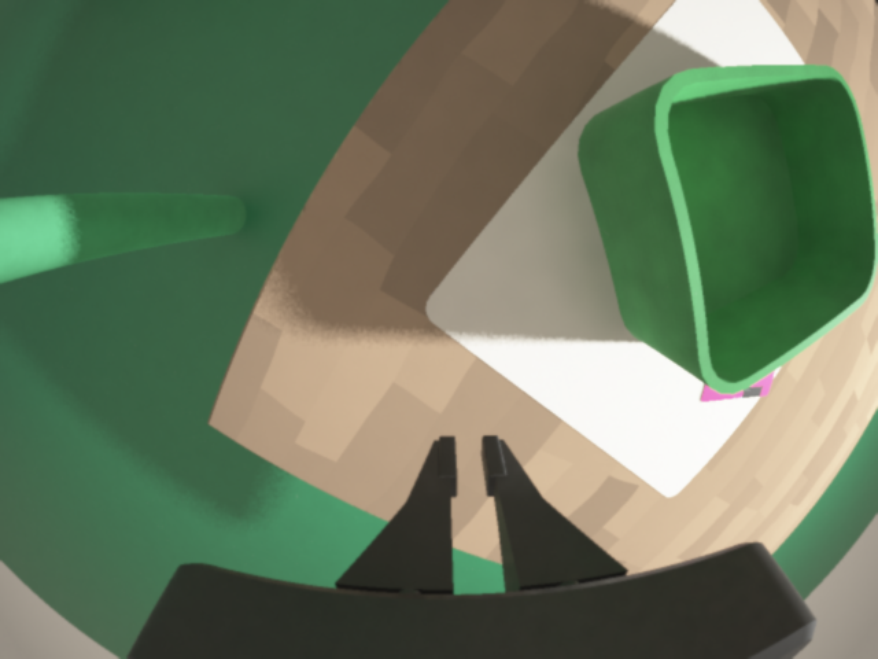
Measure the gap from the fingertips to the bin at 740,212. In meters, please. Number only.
0.230
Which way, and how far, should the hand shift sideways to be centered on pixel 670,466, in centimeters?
right by 16.8
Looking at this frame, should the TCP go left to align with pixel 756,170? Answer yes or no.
No
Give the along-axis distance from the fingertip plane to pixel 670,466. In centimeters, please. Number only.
7.9
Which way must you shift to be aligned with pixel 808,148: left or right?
right
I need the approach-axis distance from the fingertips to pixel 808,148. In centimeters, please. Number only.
6.1
